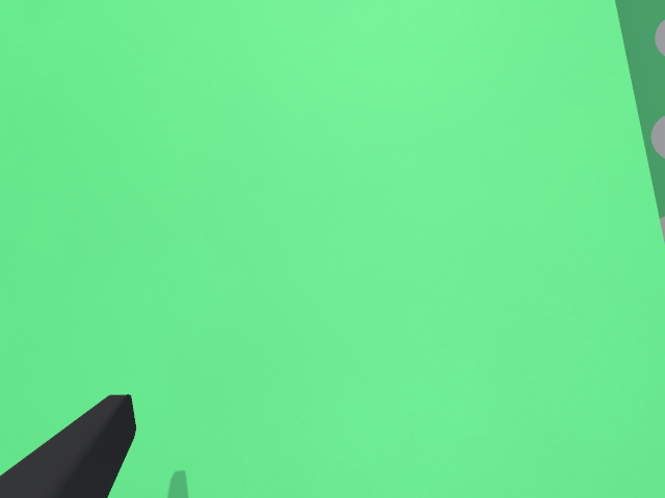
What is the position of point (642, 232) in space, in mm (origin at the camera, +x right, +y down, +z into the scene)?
(55, -3, 105)

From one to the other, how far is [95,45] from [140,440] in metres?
0.084

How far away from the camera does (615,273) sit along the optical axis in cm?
10.5

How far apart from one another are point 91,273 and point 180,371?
0.093 ft

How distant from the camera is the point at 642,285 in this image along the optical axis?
104 millimetres

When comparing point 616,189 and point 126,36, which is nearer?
point 616,189

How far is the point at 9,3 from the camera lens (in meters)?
0.136

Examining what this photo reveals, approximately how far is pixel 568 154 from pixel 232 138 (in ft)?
0.214

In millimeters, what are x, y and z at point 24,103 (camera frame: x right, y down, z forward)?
(-68, -32, 131)

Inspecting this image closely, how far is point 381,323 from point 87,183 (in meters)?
0.069

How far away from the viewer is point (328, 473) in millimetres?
109

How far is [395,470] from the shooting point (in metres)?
0.107

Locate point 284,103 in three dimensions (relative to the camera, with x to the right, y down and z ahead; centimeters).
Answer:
(-1.0, -2.9, 12.0)

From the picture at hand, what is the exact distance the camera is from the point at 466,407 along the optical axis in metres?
0.107

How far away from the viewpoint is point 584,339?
0.343 ft

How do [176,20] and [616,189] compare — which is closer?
[616,189]

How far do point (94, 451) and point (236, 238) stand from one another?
0.162 feet

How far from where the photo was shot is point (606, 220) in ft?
0.349

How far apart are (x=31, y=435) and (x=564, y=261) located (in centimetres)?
10.9

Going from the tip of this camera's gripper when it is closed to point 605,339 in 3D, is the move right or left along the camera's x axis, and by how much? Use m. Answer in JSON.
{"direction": "right", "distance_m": 0.035}

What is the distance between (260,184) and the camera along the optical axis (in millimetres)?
119

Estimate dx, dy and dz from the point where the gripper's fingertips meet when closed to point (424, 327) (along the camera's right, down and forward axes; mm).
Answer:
(5, -12, 13)

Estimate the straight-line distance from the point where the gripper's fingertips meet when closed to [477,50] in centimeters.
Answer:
6.9
